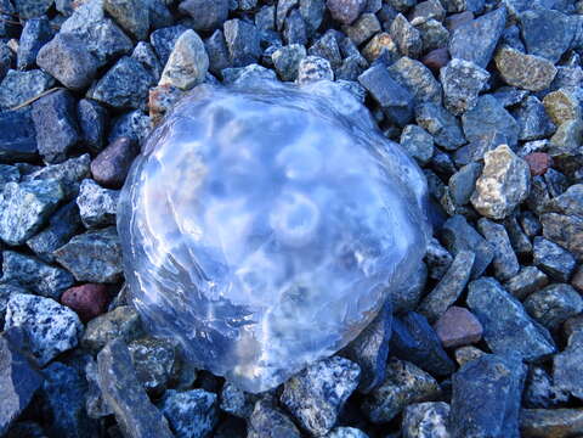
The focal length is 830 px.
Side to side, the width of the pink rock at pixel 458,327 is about 30 millimetres.
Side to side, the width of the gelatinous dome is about 188 millimetres.
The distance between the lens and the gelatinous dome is 507 millimetres.
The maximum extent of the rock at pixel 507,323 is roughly 65 millimetres.
